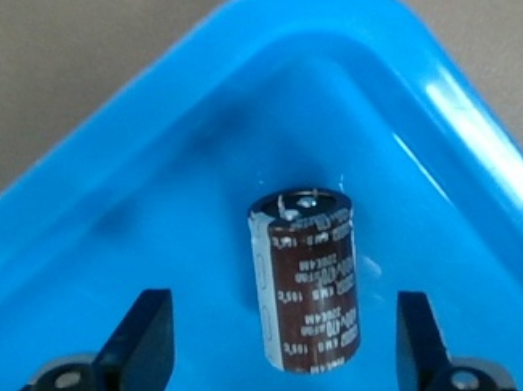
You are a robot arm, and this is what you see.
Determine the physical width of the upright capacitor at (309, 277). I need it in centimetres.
Just about 2.8 centimetres.
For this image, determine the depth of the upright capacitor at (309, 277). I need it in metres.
Close to 0.168 metres.
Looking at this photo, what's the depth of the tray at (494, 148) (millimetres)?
Around 163 millimetres.
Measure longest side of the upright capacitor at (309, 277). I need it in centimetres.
5.2 centimetres end to end.
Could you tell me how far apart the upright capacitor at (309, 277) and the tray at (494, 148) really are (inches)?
About 2.4 inches, straight-line.
